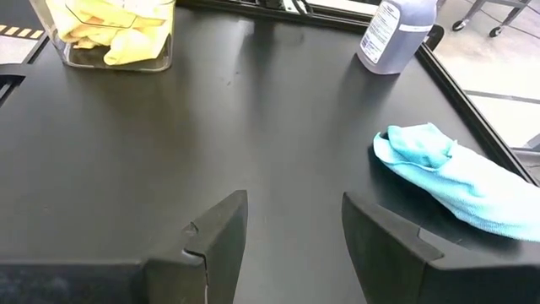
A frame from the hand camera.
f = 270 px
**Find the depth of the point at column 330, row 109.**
around 44.9 cm

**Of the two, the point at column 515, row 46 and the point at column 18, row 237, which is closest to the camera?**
the point at column 18, row 237

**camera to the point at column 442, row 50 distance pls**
around 284.5 cm

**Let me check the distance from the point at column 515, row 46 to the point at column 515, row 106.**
around 149.4 cm

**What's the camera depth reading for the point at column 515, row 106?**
around 243.2 cm

